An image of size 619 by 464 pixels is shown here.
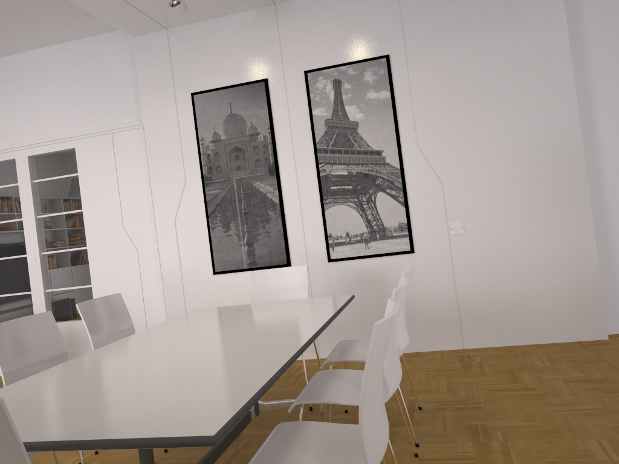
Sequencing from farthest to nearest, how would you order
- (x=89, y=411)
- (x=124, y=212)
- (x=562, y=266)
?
(x=124, y=212) > (x=562, y=266) > (x=89, y=411)

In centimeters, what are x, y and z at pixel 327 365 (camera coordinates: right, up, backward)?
(16, -127, -468)

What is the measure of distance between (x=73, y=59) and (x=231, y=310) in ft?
12.1

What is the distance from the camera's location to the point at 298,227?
4.99m

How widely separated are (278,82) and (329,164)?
0.91 m

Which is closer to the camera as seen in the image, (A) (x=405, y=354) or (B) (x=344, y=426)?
(B) (x=344, y=426)

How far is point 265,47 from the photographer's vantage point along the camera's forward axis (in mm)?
5032

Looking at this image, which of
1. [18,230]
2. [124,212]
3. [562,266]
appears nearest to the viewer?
[562,266]

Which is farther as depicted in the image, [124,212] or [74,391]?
[124,212]

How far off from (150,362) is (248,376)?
65cm

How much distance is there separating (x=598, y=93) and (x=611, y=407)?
2715 mm

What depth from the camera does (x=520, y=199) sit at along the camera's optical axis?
454 centimetres

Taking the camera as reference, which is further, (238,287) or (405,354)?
(238,287)

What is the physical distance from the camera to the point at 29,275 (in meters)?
5.87

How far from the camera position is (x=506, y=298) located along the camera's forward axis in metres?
4.58

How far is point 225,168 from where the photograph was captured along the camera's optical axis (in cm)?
513

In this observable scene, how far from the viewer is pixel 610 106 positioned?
4.51 m

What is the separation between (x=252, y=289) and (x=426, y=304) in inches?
62.7

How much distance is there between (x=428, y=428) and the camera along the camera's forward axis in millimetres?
3051

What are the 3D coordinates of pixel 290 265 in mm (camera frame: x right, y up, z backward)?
(-178, -418, -5006)

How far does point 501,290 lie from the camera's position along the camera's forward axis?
4588 millimetres

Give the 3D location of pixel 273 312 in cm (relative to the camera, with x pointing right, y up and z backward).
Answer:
(-22, -57, -334)

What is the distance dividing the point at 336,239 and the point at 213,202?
1.25 m
